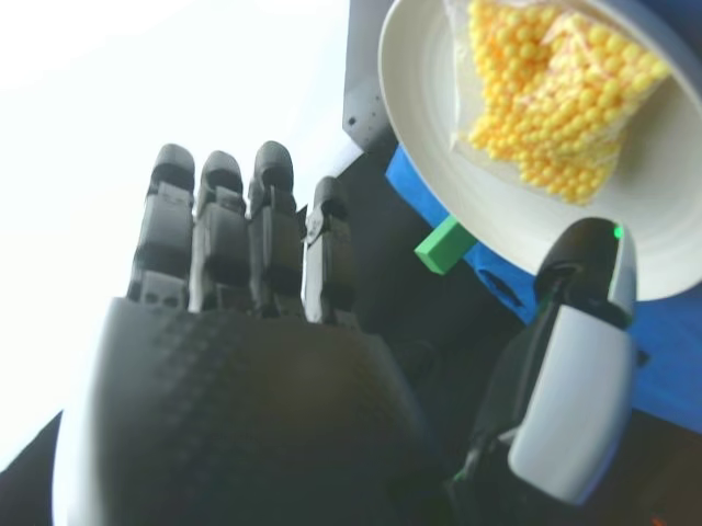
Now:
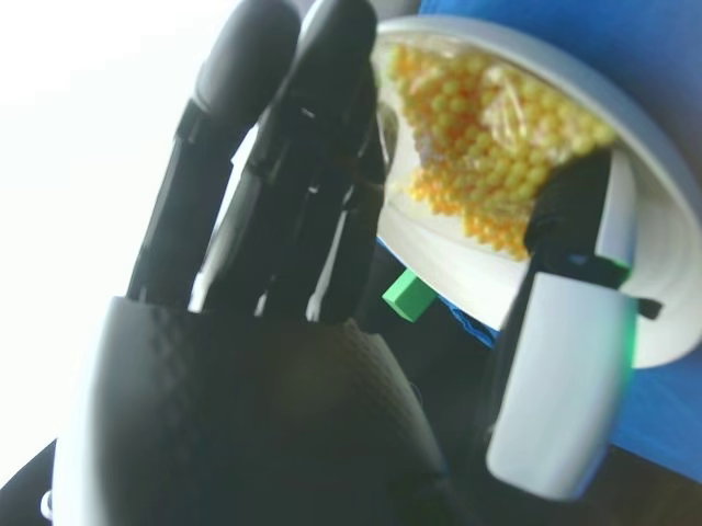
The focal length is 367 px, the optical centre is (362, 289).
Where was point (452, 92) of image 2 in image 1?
[524, 39]
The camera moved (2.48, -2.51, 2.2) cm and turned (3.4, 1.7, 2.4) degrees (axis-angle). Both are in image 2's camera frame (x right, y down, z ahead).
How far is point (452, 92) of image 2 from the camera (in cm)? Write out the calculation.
Match in image 1: (524, 39)
Lens distortion: too large to triangulate
Depth by eye ≈ 13.0 cm
